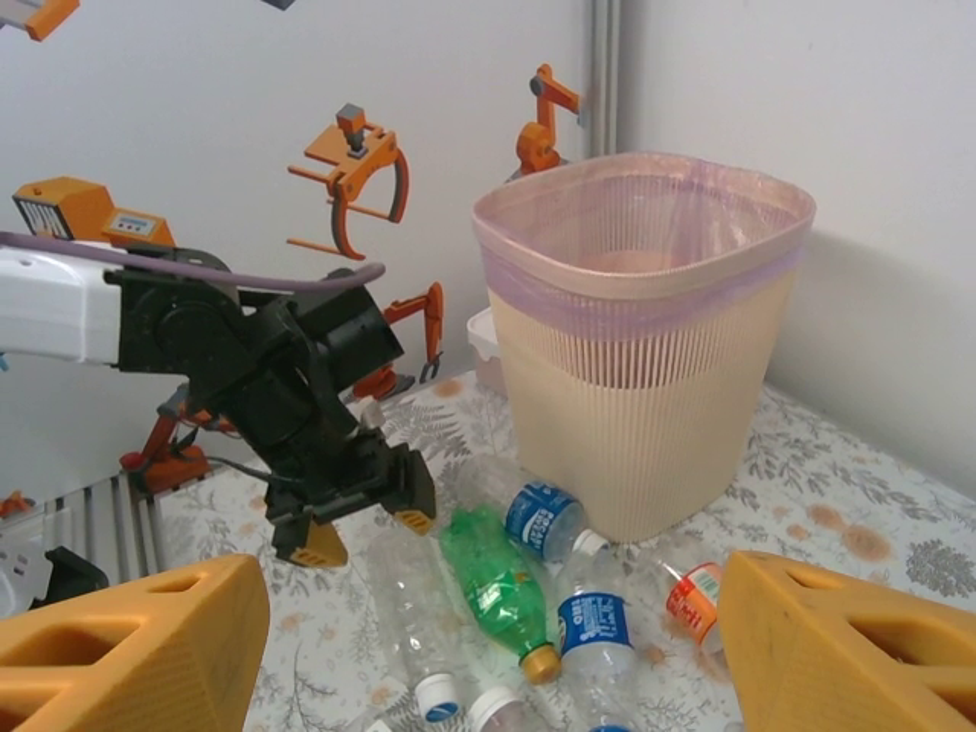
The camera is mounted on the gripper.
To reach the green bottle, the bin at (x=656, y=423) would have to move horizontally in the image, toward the left.
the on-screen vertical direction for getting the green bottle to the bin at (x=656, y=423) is up
